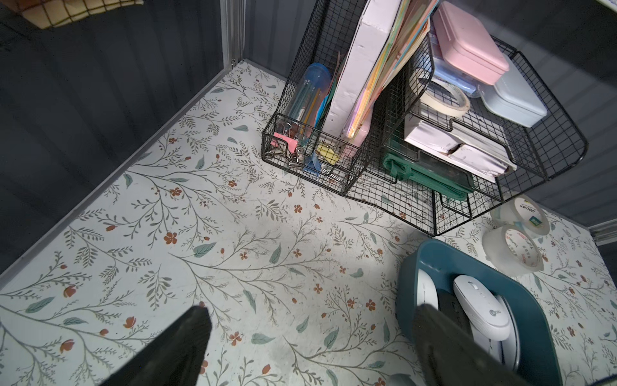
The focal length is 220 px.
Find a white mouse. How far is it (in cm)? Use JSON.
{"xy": [487, 314], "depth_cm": 34.5}
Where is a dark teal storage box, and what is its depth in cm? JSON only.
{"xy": [435, 258], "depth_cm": 40.4}
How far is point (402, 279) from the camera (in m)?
0.38
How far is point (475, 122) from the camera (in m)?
0.32
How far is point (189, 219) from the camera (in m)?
0.34
